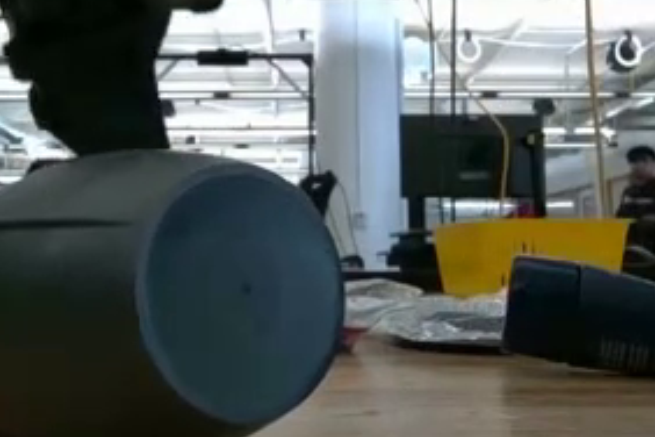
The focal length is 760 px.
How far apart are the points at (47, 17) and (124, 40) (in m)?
0.041
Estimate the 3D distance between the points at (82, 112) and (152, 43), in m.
0.041
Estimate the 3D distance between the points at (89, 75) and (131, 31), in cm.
2.8
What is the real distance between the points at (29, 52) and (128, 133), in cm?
8.0
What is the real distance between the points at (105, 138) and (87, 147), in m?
0.055
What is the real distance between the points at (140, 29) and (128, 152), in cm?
5.2
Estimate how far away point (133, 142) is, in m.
0.322
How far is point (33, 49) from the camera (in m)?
0.361
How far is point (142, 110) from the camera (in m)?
0.323
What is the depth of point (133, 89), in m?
0.324
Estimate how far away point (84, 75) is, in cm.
31.6
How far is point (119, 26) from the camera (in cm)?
30.5
